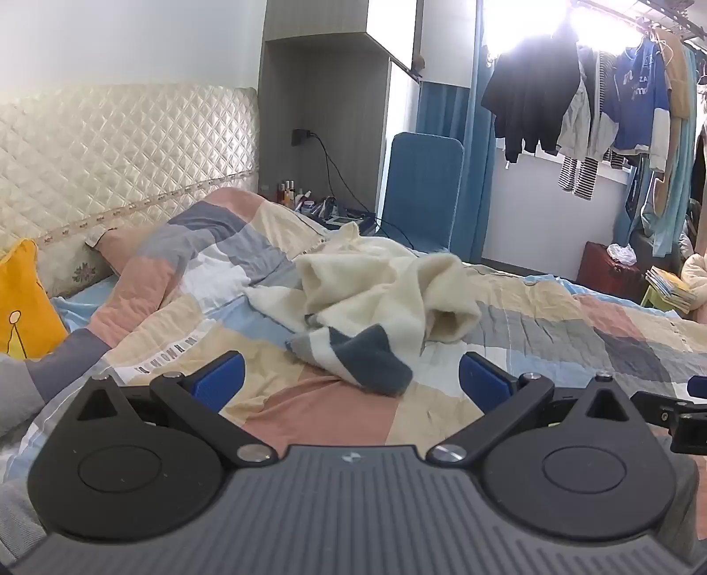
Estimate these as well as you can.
Question: Am I right that the surface at (161, 350) is closer to the camera than the surface at (286, 248), or not?
Answer: yep

Question: Am I right that the surface at (572, 246) is closer to the camera than the surface at (173, 77), or not?
Answer: nope

Question: Am I right that the surface at (366, 349) is closer to the camera than the surface at (194, 64), or not?
Answer: yep

Question: Depth estimate for the surface at (583, 211), please. Use millimeters.
Answer: 2065

Question: How far are the surface at (194, 64) and the surface at (286, 248) from each other in millimeters?
Answer: 869

Question: what's the real distance the surface at (173, 77) to the surface at (583, 211)
Use millimeters.
Answer: 2690

